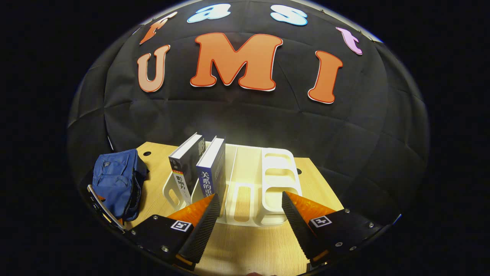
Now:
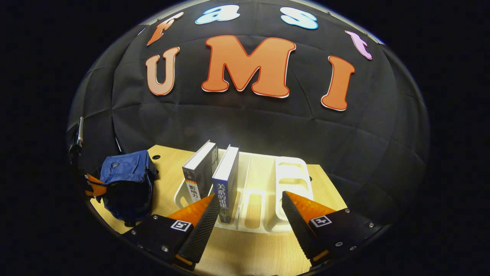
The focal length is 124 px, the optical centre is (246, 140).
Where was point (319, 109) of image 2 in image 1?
[306, 102]
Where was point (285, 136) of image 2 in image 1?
[273, 129]
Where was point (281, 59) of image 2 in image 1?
[267, 54]
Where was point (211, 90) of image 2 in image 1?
[199, 85]
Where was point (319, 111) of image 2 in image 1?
[306, 104]
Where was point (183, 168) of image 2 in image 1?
[170, 158]
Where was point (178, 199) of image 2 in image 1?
[166, 192]
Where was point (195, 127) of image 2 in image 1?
[184, 122]
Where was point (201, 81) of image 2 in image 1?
[189, 76]
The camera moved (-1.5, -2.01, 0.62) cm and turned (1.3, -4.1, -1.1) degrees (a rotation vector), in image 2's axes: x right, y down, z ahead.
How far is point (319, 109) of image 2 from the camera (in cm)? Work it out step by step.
In image 1: (306, 102)
Lens distortion: too large to triangulate
Depth ~ 44.2 cm
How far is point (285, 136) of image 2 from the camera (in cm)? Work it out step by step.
In image 1: (273, 129)
Lens distortion: small
With the camera's turn undone = (273, 129) rotated by (-1.3, 4.1, 1.1) degrees = (283, 132)
Shift in y = 132 - 136 = -4 px, too small to triangulate
Depth ~ 54.5 cm
